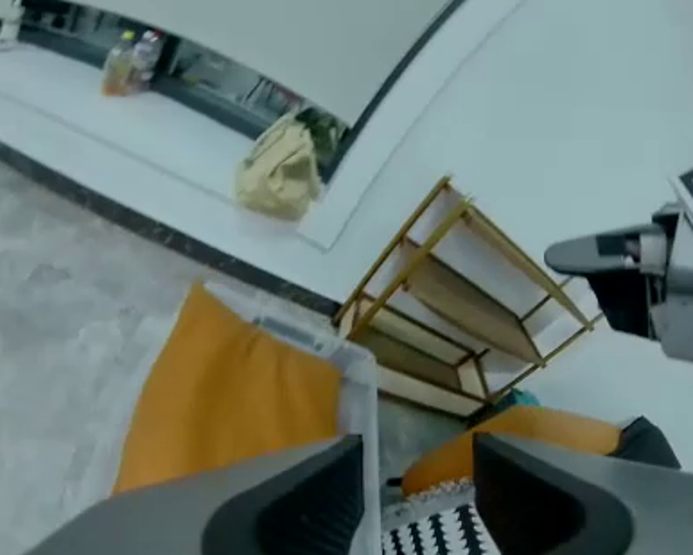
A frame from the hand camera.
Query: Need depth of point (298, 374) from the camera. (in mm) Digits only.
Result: 551
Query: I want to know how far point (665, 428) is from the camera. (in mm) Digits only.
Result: 386
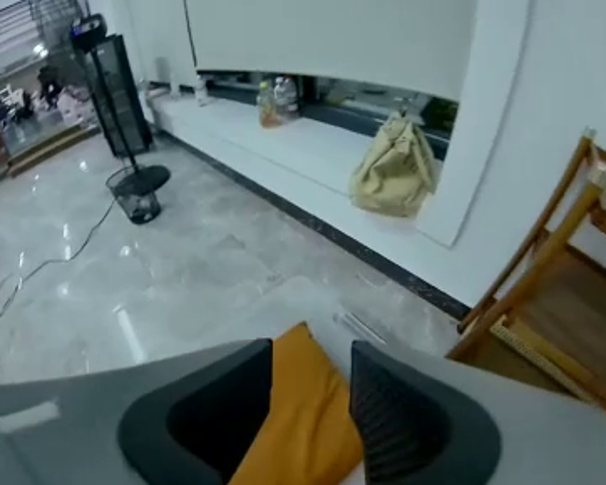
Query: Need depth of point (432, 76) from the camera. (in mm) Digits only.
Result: 596
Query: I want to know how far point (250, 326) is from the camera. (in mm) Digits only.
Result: 576
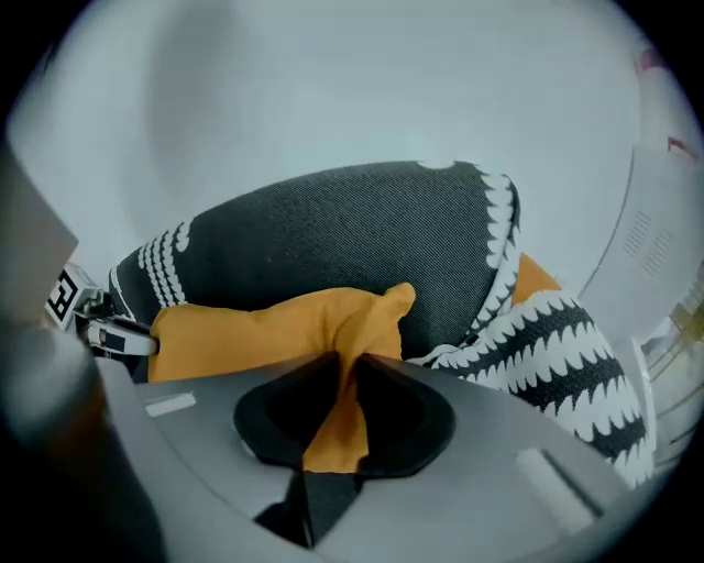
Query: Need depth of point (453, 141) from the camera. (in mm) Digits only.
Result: 158
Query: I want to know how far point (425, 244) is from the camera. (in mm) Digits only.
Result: 177
